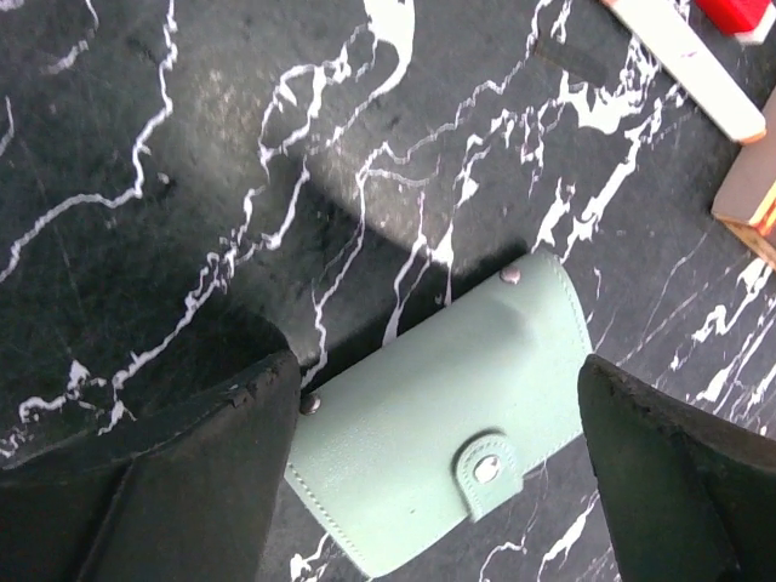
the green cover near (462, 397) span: 0.103 metres
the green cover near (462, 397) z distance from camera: 0.162 metres
